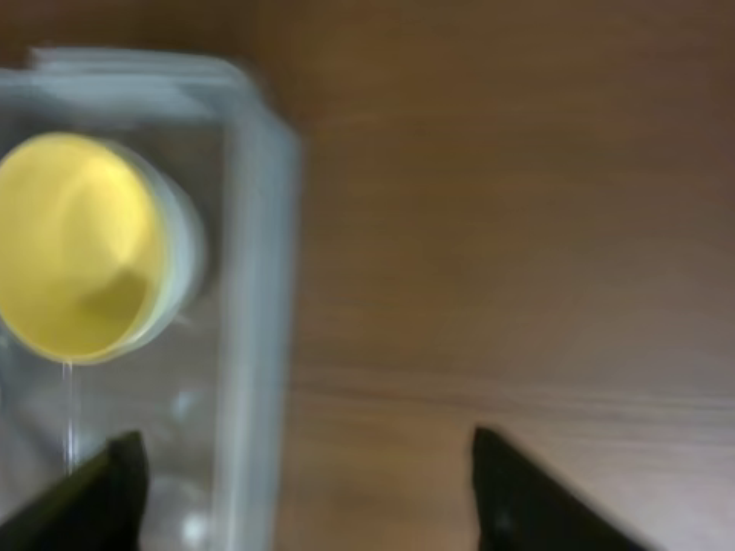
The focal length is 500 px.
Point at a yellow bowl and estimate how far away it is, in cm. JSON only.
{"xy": [72, 251], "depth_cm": 28.8}
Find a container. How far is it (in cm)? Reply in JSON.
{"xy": [190, 389], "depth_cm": 33.2}
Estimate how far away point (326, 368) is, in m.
0.30
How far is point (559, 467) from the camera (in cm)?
26.6
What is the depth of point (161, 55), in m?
0.31
